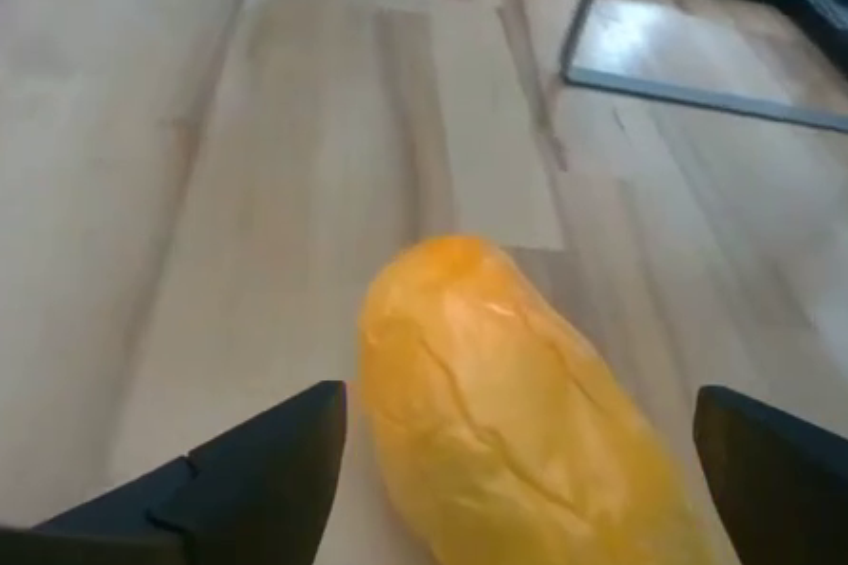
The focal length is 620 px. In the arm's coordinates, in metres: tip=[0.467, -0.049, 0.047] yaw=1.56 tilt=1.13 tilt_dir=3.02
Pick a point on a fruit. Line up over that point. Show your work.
Fruit: pixel (518, 468)
Spot straight below the gripper: (514, 440)
Gap right in the image ≈ 0.001 m
Gap up in the image ≈ -0.005 m
Image right, in the arm's axes = (cos(yaw), sin(yaw)) = (cos(1.56), sin(1.56)) = (0.011, 1.000)
Image up, in the arm's axes = (-sin(yaw), cos(yaw)) = (-1.000, 0.011)
Move = gap right * image right + gap up * image up = 0.001 * (0.011, 1.000) + (-0.005) * (-1.000, 0.011) = (0.005, 0.001) m
Goal = tip + move = (0.467, -0.049) + (0.005, 0.001) = (0.472, -0.048) m
Length of the move = sqrt(0.005^2 + 0.001^2) = 0.005 m
Lined up before moving (within 0.02 m)? 0.005 < 0.02, so yes
